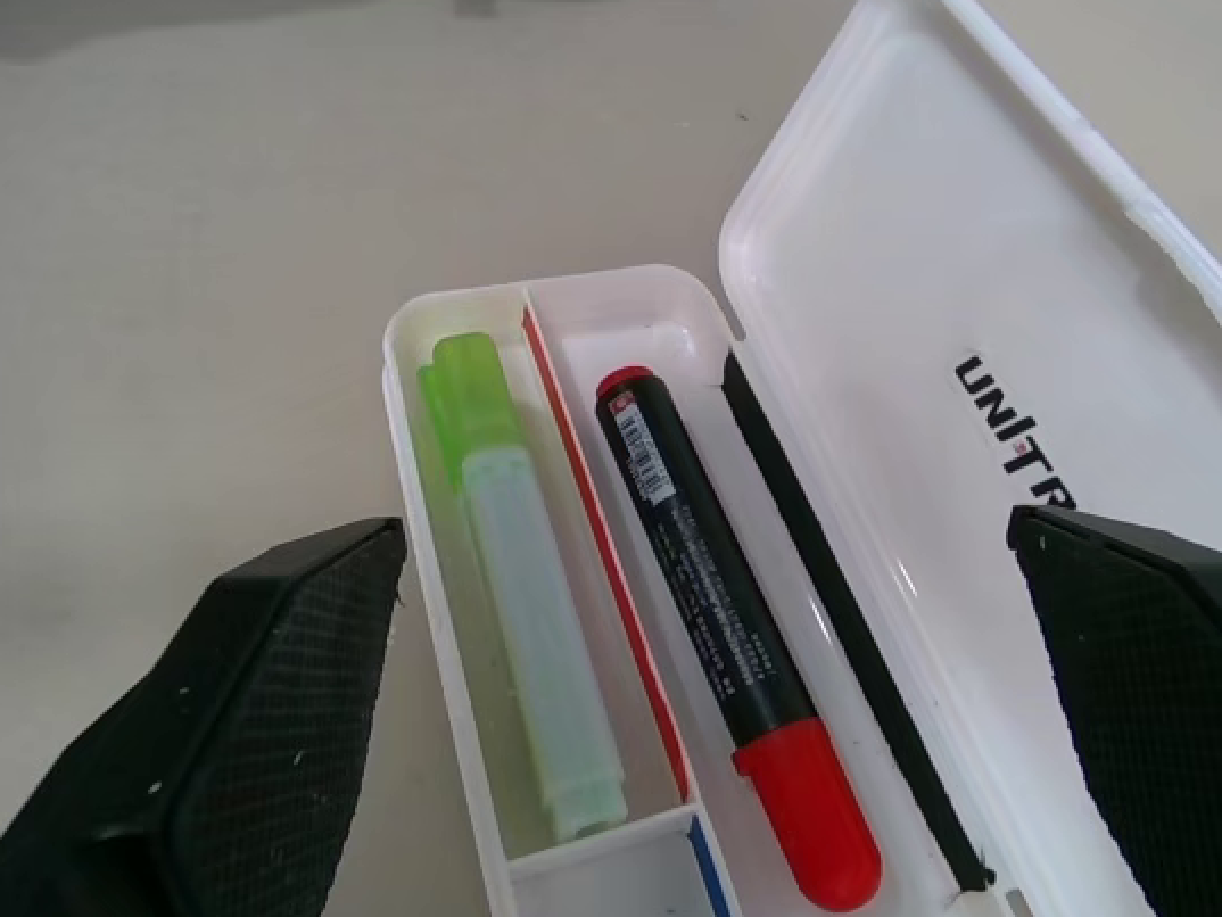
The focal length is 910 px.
The distance from the camera to the chunky lime-green marker at (463, 381) comes out to 201mm.
The breadth of the chunky lime-green marker at (463, 381) is about 15mm.
